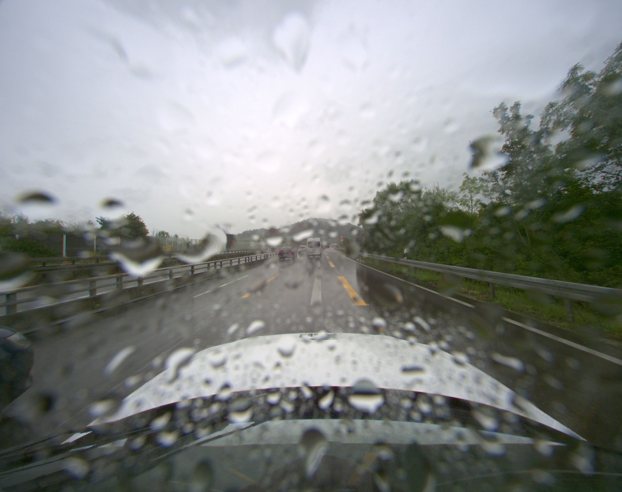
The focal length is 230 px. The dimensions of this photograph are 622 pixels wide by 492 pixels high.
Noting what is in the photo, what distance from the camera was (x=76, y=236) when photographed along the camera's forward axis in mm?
35173

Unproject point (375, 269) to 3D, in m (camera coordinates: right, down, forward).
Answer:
(4.02, 1.62, 15.59)

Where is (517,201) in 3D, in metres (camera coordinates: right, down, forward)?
(8.53, -1.79, 9.81)

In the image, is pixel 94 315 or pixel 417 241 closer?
pixel 94 315

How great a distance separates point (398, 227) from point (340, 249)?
125 ft

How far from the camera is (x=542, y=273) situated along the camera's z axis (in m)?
8.71

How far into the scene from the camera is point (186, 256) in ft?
29.8

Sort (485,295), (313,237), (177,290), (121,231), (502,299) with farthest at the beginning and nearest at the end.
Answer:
(121,231), (313,237), (177,290), (485,295), (502,299)

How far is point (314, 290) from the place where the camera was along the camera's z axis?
8322mm

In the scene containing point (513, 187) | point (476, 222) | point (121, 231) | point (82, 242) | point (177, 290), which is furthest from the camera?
point (121, 231)

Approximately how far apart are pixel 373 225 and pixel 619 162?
28.1m

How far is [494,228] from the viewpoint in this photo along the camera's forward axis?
12.8 m

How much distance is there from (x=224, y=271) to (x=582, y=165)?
15.6m

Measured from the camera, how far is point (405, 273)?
1319cm

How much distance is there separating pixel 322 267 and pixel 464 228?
1694 centimetres

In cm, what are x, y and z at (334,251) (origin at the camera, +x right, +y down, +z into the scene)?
(452, 157, 5425)

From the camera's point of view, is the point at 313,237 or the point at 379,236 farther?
the point at 379,236

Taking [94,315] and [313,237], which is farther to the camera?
[313,237]

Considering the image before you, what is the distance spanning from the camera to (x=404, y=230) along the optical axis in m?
23.6

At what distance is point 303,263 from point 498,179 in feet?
69.9

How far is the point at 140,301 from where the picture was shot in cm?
711

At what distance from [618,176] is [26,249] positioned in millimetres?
51741

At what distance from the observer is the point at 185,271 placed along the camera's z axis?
30.3 ft
